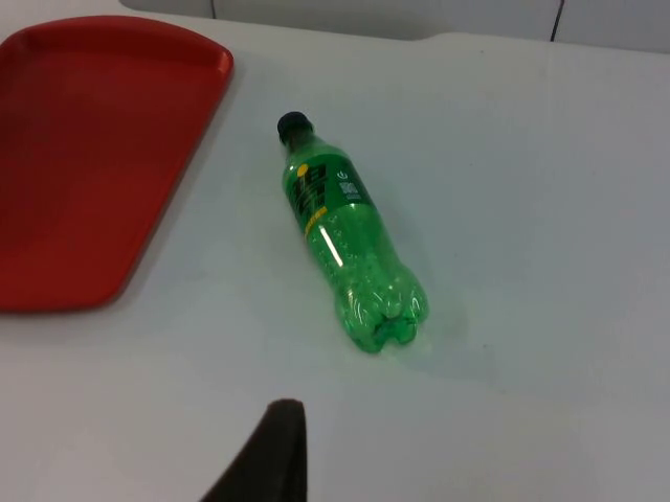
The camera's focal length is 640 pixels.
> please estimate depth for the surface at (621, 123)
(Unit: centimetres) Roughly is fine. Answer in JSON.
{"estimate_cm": 62}
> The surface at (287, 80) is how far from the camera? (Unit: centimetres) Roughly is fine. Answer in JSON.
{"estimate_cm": 68}
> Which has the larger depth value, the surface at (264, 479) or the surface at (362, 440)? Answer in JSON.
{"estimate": "surface at (362, 440)"}
